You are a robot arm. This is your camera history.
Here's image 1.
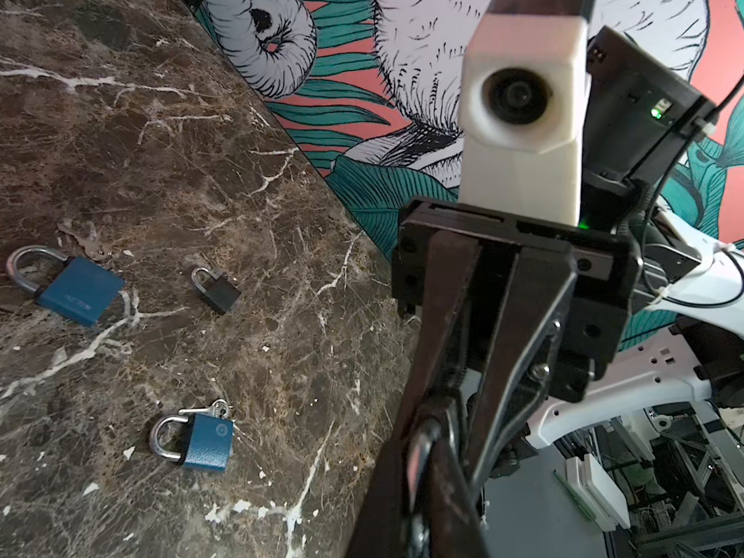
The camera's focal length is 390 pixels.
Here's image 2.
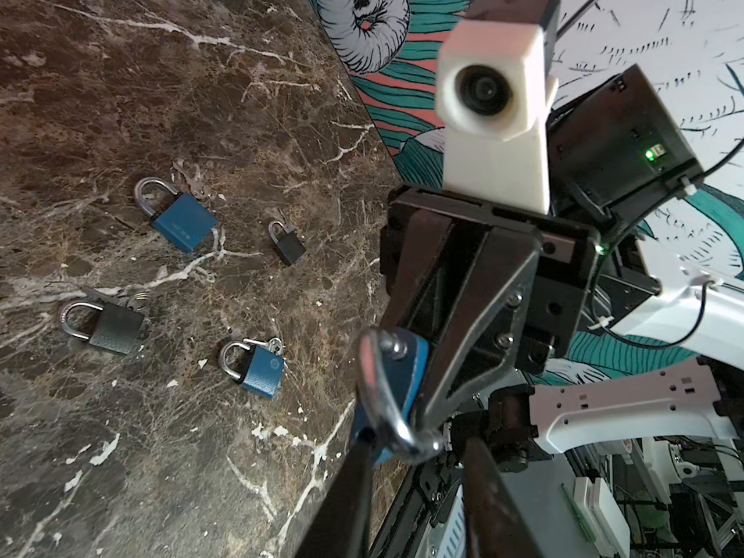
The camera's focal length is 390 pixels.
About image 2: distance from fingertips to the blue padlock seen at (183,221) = 34.9 cm
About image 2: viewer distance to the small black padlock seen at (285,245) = 45.6 cm
